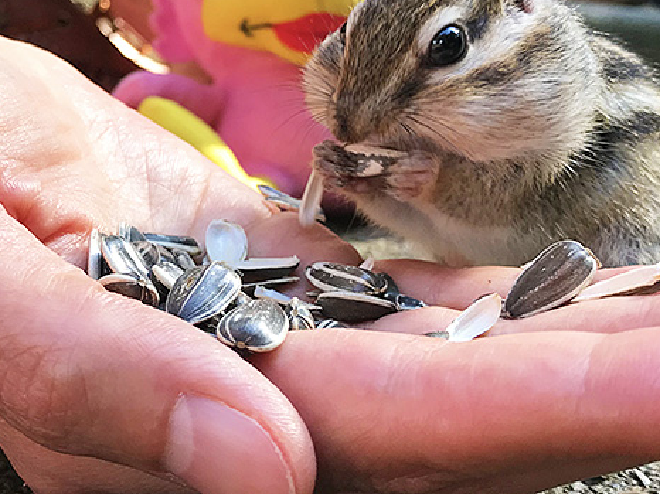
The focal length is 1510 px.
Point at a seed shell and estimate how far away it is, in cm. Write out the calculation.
Pixel: (551, 279)
Edge pixels: (504, 314), (588, 251)
Size in pixels = √((588 − 504)² + (314 − 251)²) = 105 px
True size ≈ 1.6 cm
Distance = focal length × true size ÷ size in pixels = 1510 × 1.6 ÷ 105 = 23.0 cm
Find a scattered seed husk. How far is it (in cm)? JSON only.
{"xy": [626, 283], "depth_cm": 23.1}
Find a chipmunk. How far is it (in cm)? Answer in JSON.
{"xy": [499, 119], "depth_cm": 26.1}
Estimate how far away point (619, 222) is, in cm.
28.2
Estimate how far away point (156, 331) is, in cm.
19.5
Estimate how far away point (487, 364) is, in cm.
19.2
